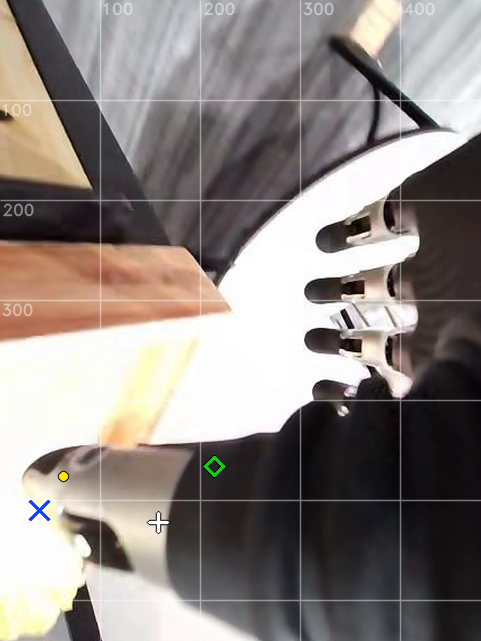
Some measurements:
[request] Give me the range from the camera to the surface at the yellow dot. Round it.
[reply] Approximately 8 centimeters
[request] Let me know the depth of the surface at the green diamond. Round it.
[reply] Approximately 7 centimeters
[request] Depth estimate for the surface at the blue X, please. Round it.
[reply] Approximately 8 centimeters
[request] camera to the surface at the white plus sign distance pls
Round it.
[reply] Approximately 7 centimeters
